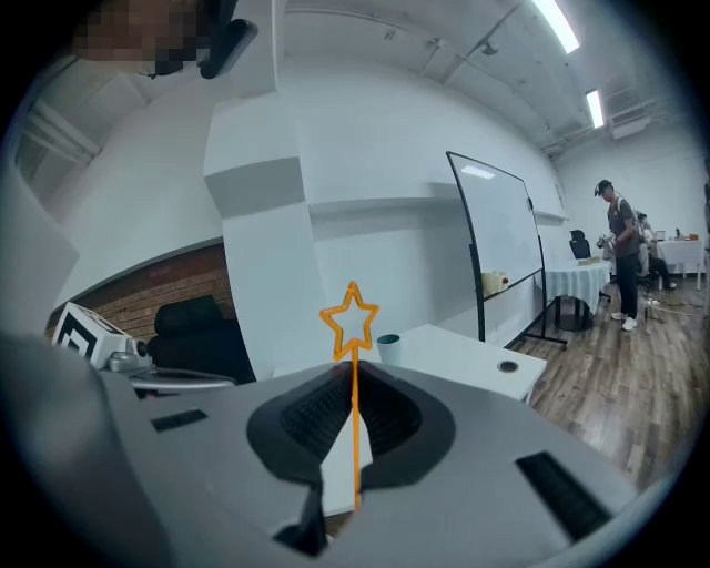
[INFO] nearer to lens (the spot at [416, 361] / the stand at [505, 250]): spot at [416, 361]
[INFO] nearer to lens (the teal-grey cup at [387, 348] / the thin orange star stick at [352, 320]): teal-grey cup
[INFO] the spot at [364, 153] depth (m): 0.796
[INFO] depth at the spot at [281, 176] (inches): 22.9
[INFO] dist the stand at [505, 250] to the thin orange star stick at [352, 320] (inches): 42.6
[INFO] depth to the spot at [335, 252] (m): 0.901
